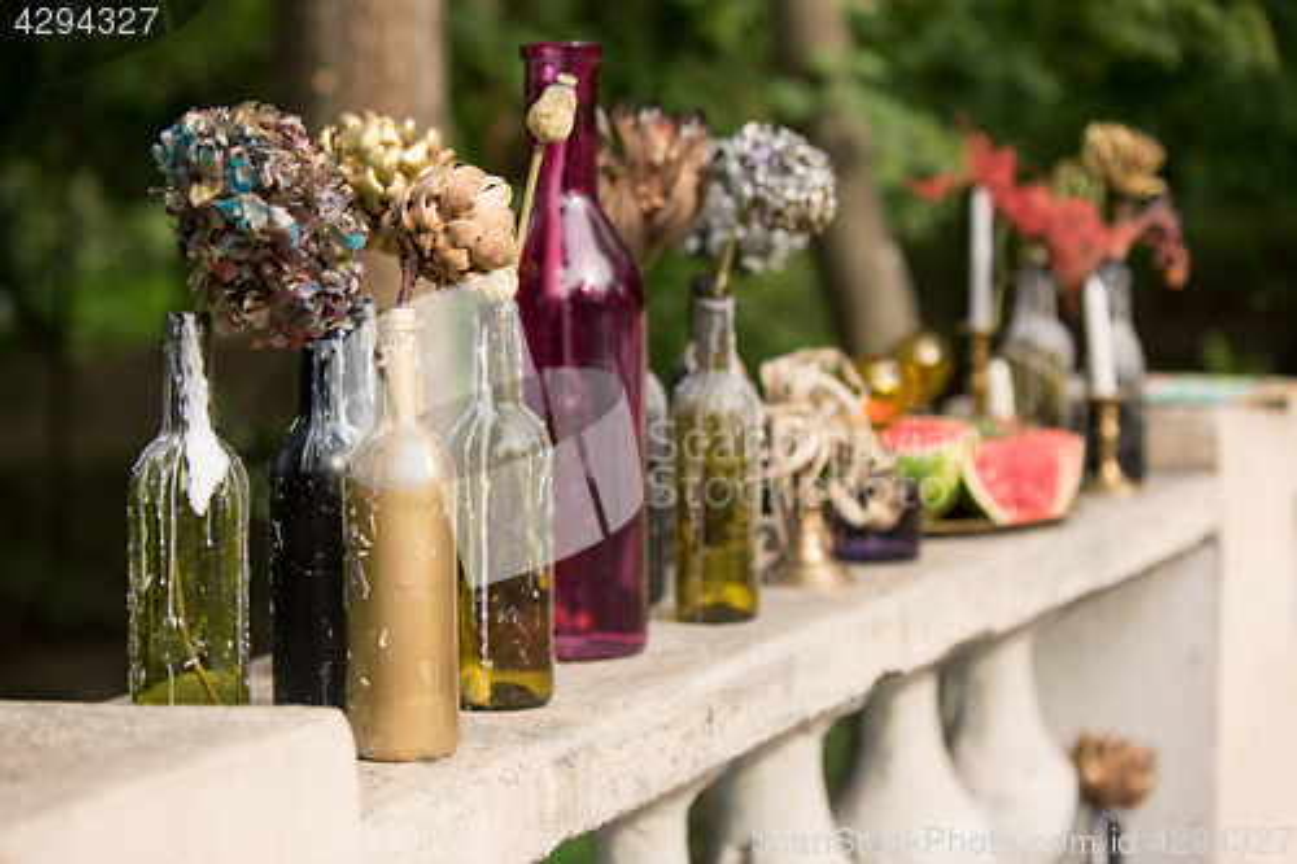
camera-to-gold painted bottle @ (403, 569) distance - 1.35 m
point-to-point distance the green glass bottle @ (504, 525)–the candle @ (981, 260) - 1.15 m
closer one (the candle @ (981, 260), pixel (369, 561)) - pixel (369, 561)
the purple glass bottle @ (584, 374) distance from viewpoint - 1.62 m
